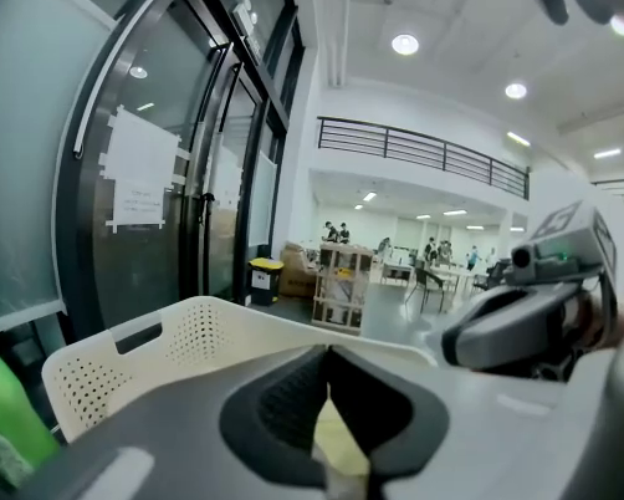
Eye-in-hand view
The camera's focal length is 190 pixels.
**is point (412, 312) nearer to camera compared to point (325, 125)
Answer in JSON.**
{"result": true}

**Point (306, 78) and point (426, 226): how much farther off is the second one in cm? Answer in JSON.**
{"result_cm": 203}

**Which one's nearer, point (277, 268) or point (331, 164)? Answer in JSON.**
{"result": "point (277, 268)"}

